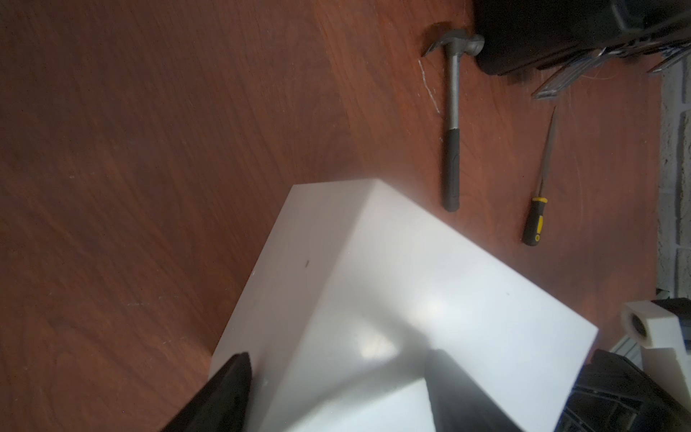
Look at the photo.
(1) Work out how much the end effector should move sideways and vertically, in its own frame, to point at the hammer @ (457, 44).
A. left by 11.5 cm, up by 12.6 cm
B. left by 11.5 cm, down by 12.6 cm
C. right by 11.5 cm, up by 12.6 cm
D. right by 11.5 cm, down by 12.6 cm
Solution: C
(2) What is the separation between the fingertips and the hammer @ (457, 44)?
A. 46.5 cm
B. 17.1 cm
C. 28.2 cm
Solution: C
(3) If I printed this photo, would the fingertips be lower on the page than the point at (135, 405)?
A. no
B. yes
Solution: A
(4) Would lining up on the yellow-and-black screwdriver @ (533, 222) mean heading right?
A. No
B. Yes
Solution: B
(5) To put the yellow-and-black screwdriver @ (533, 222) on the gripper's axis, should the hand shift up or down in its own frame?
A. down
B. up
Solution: A
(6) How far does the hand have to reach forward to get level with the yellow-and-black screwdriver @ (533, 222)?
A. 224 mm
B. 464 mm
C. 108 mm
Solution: A
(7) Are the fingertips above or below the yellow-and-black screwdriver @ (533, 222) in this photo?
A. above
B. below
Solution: B
